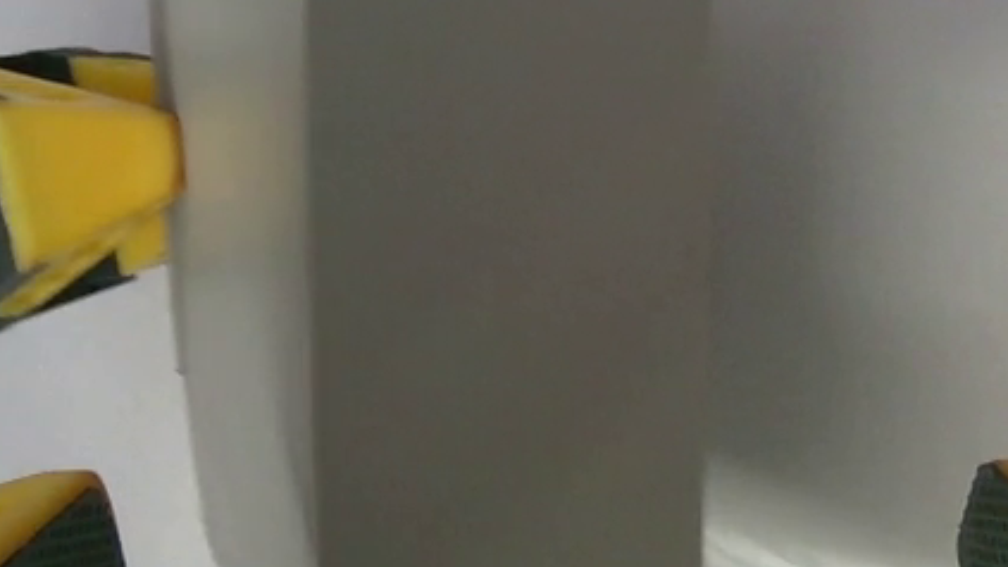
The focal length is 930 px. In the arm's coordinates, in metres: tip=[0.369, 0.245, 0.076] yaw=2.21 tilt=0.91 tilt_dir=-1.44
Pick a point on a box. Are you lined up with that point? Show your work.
Box: pixel (484, 279)
Spot straight below the gripper: (834, 396)
Error right in the image ~ 0.007 m, after correcting for the viewing angle (in raw pixels, the point is left of the landing spot)
Error up in the image ~ 0.027 m
Image right, in the arm's axes = (cos(yaw), sin(yaw)) = (cos(2.21), sin(2.21)) = (-0.597, 0.803)
Image up, in the arm's axes = (-sin(yaw), cos(yaw)) = (-0.803, -0.597)
Move = error right * image right + error up * image up = 0.007 * (-0.597, 0.803) + 0.027 * (-0.803, -0.597) = (-0.026, -0.010) m
Goal = tip + move = (0.369, 0.245) + (-0.026, -0.010) = (0.343, 0.235) m
Length of the move = sqrt((-0.026)**2 + (-0.010)**2) = 0.028 m
Lined up (within 0.02 m)? 0.028 >= 0.02, so no
